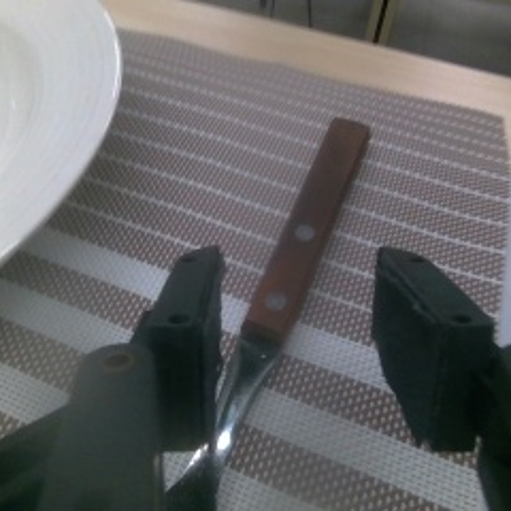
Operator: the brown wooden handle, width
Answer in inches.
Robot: 0.5
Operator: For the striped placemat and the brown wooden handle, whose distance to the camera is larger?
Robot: striped placemat
